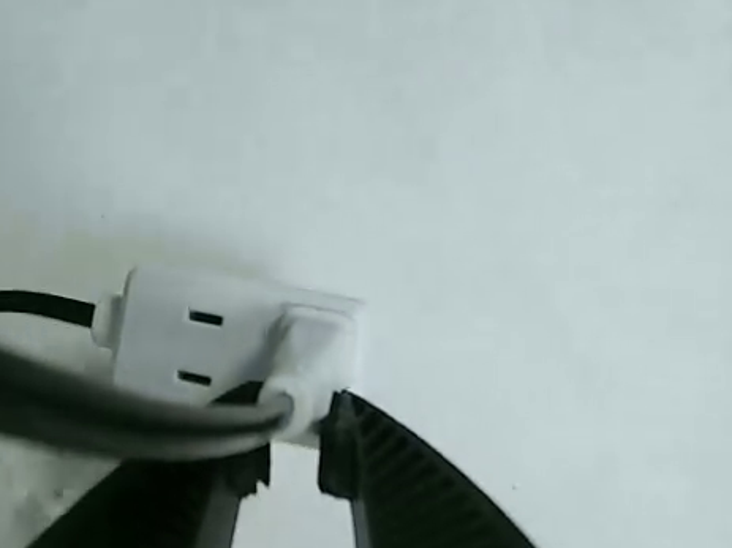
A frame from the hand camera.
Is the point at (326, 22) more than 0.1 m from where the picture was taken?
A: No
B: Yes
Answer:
B
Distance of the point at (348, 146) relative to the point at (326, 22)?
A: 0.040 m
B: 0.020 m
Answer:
A
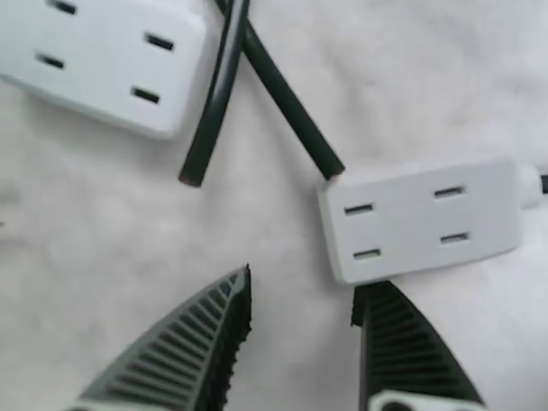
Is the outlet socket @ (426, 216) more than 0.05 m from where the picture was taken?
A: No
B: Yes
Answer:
B
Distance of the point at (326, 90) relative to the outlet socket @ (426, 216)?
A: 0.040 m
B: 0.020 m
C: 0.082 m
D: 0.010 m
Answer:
A
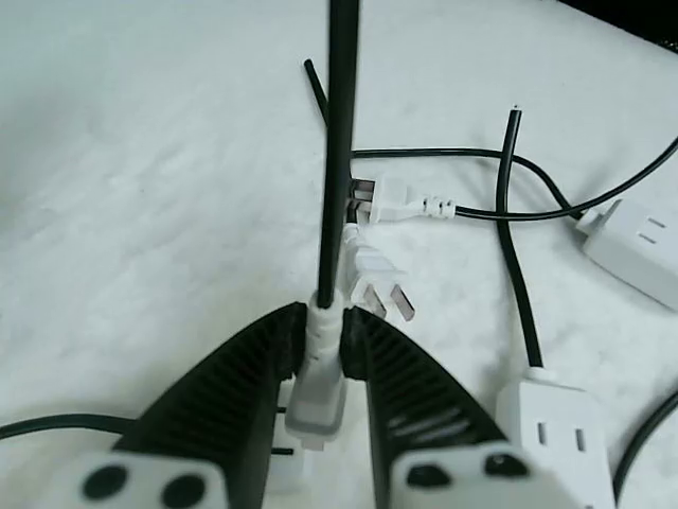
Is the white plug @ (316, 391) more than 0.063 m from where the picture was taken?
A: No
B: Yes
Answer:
B
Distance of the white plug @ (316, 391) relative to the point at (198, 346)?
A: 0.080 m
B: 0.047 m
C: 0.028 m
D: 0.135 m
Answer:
A
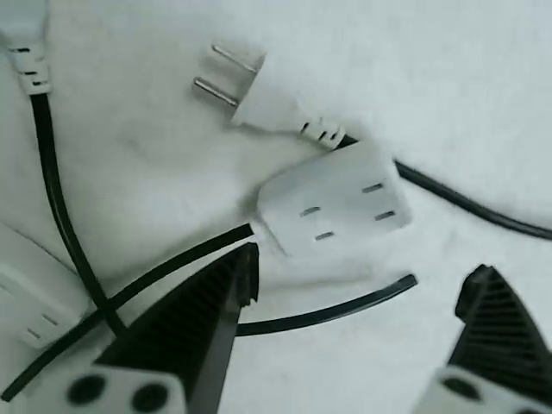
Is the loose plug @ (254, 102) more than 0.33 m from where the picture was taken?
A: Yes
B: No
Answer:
B
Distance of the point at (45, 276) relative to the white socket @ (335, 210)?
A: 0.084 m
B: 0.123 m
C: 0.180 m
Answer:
B
